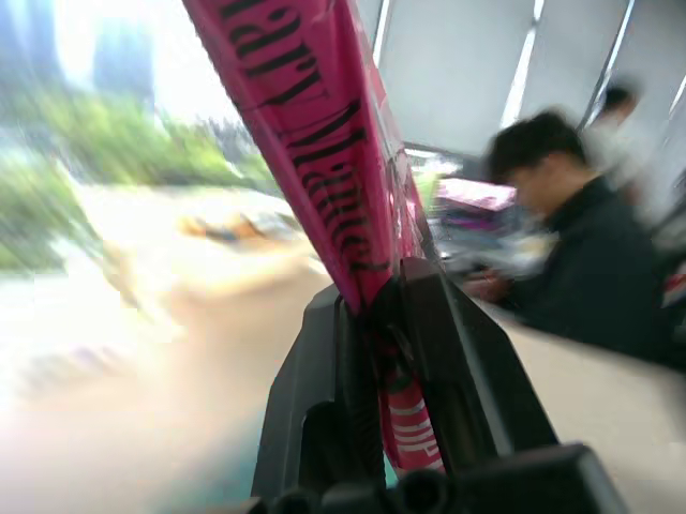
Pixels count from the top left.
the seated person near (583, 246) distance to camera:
84.5 cm.
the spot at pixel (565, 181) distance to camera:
89.1 cm.
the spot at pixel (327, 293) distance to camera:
8.4 cm.
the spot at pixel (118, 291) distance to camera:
38.7 cm.
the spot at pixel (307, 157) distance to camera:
6.0 cm.
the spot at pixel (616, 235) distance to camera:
83.8 cm.
